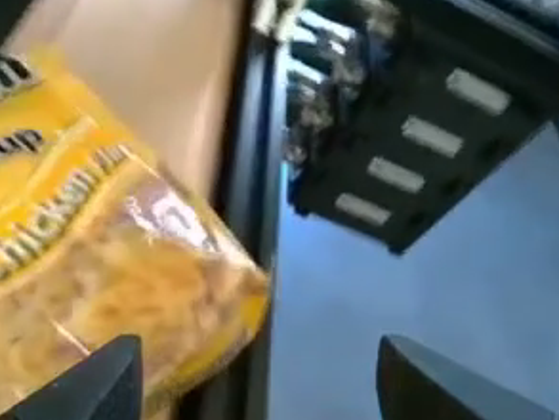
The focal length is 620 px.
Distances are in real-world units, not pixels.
line length the spot at pixel (510, 67) to the spot at pixel (464, 111) ... 4.0 cm
camera range to the spot at pixel (302, 239) ... 154.6 cm
Distance (the spot at pixel (235, 199), the spot at pixel (483, 29)) ... 27.0 cm
measured depth of the spot at pixel (464, 111) ... 45.8 cm
distance from camera to the spot at pixel (483, 29) ... 42.4 cm
est. distance the spot at pixel (157, 409) to the spot at pixel (500, 403) ... 10.0 cm
far object the spot at pixel (235, 199) vs the spot at pixel (500, 403) ... The spot at pixel (235, 199)
